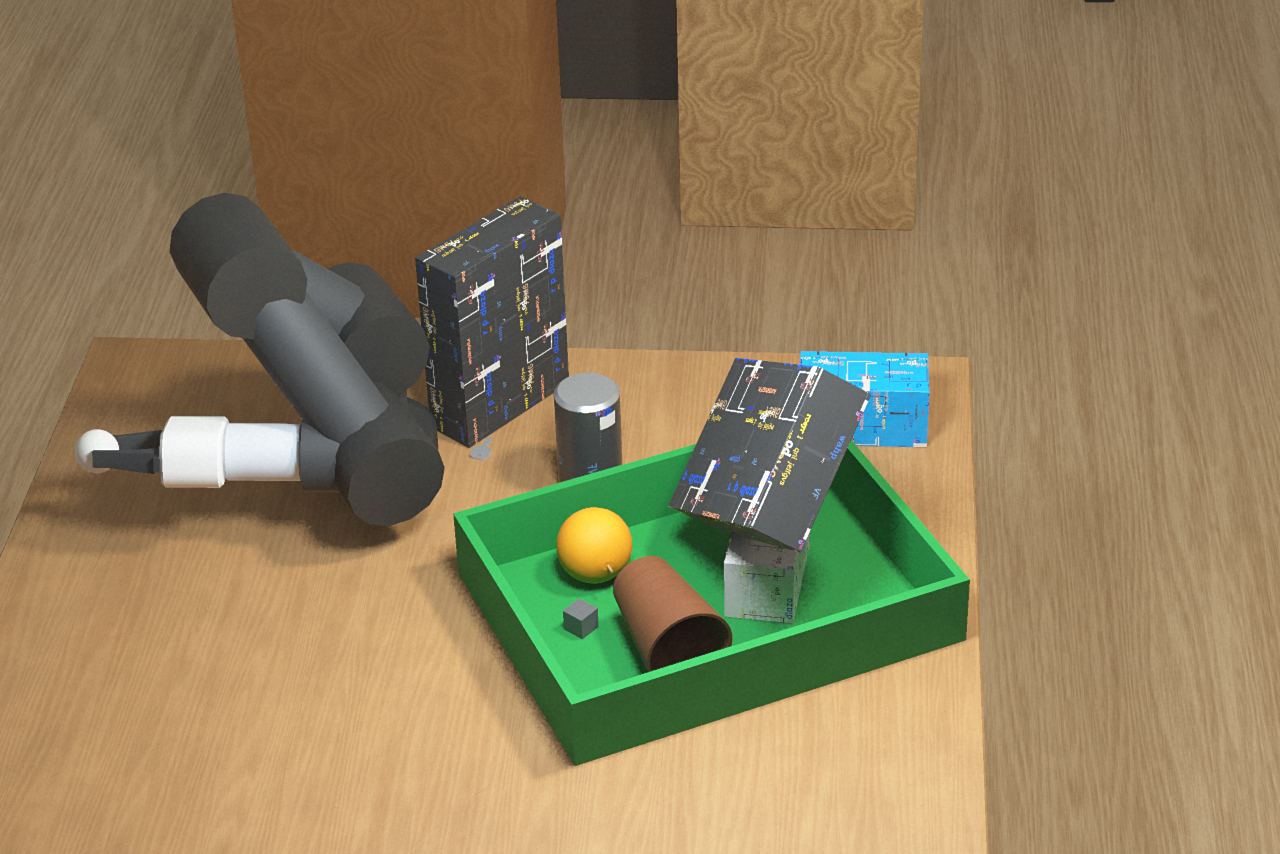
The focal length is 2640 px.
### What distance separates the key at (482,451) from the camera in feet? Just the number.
9.0

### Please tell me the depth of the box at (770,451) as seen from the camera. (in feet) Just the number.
7.9

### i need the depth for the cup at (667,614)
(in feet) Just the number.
7.9

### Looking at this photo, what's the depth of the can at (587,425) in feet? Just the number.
8.6

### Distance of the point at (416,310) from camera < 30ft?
Yes.

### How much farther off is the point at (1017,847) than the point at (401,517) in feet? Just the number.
1.9

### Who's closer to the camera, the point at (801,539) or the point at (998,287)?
point at (801,539)

